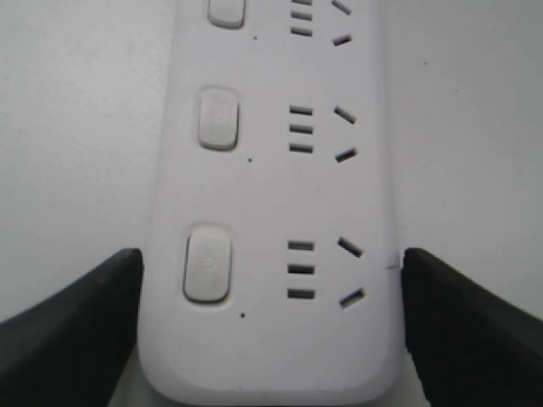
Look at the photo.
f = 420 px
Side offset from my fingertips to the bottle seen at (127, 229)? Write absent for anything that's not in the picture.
absent

